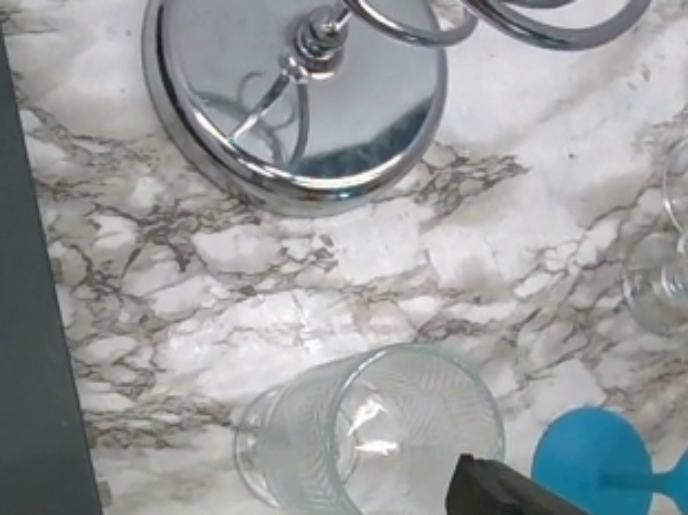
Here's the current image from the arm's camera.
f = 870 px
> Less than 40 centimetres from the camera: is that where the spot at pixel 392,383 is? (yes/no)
Yes.
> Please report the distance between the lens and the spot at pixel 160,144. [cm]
39.4 centimetres.
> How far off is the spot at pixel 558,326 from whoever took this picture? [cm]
46.3 centimetres.
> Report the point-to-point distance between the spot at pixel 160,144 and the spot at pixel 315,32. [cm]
8.4 centimetres.
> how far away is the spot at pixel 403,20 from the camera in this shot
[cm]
43.9 centimetres.
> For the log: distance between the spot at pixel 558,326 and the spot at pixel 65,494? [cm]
27.1 centimetres.
